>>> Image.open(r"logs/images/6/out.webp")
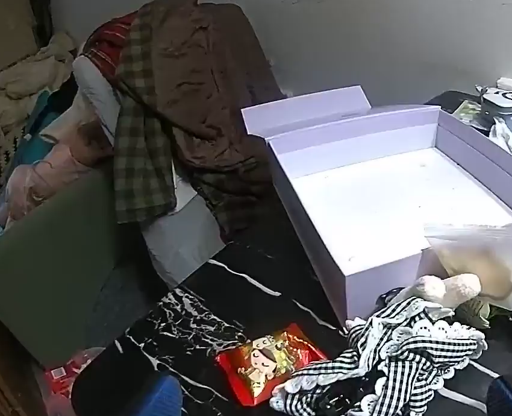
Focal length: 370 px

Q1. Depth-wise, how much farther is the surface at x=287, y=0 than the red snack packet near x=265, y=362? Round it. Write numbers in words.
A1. Sixty-one centimetres.

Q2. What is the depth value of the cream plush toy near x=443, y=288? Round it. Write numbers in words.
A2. Nineteen centimetres.

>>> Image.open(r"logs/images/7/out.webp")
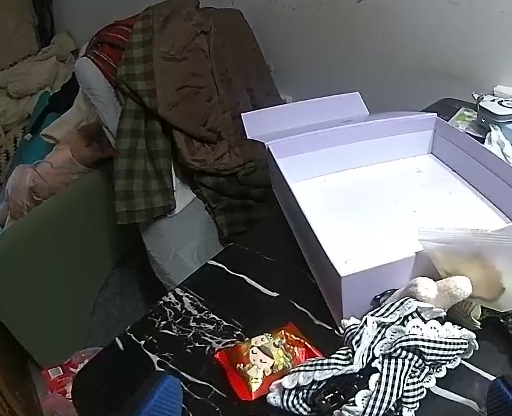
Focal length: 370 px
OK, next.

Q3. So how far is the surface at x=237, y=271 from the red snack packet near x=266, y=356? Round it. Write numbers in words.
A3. Thirteen centimetres.

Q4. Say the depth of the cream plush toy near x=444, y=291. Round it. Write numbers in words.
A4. Twenty-one centimetres.

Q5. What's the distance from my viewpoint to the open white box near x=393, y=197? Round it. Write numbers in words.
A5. Thirty-eight centimetres.

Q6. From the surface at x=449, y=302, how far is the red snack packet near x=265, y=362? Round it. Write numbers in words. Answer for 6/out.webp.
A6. Twelve centimetres.

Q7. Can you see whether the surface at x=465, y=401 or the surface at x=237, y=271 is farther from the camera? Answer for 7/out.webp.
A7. The surface at x=237, y=271.

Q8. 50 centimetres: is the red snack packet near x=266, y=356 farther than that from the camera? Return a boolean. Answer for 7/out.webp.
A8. False

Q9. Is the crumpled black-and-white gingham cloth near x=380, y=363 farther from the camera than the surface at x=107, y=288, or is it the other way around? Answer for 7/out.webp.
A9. The surface at x=107, y=288.

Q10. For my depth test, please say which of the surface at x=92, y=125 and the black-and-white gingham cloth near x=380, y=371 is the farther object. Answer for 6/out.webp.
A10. The surface at x=92, y=125.

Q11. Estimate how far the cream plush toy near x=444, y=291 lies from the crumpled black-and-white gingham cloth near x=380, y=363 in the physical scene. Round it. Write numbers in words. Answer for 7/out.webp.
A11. Seven centimetres.

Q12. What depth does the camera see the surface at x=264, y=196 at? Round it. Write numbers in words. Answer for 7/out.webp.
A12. Eighty-nine centimetres.

